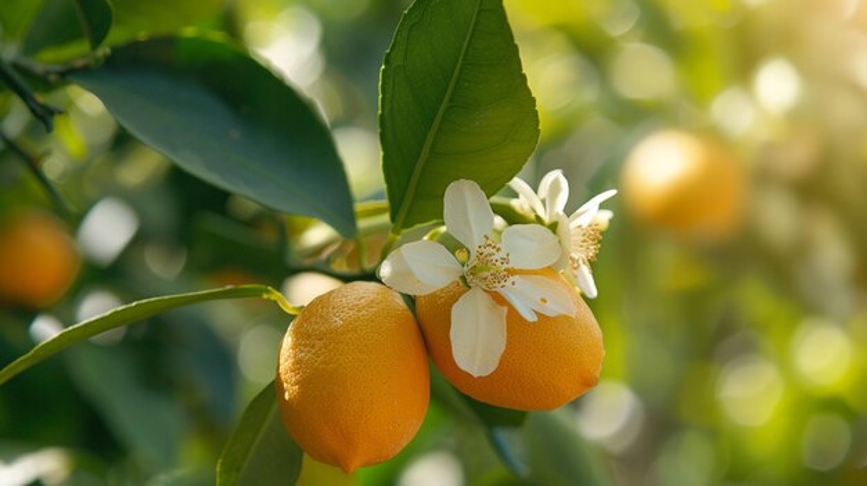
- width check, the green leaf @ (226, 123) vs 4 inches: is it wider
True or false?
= False
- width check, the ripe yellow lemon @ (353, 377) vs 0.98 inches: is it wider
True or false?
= True
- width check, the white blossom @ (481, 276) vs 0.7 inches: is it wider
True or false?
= True
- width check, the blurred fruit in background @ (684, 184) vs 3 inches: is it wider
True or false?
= False
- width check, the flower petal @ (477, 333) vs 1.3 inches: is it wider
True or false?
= False
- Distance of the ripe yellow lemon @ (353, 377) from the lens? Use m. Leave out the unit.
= 0.51
